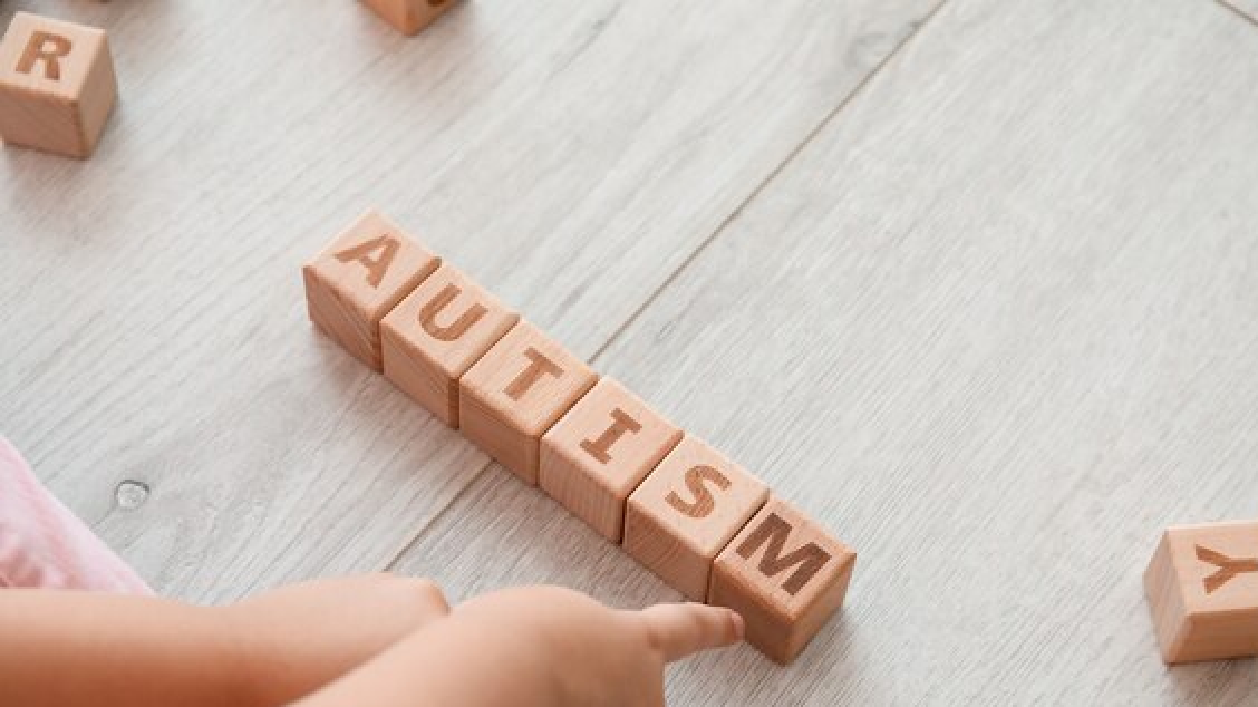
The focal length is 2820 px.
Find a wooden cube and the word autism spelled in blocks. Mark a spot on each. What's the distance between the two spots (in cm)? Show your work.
Wooden cube: at (781, 578), depth ≈ 80.0 cm
Word autism spelled in blocks: at (576, 436), depth ≈ 81.7 cm
Gap in the image plane ≈ 7.1 cm
Depth gap = 81.7 - 80.0 = 1.7 cm
Distance = sqrt(gap in the image plane^2 + depth gap^2) = sqrt(7.1^2 + 1.7^2) = 7.3 cm
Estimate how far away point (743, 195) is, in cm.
89.3
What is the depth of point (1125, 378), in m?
0.869
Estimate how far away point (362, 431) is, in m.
0.846
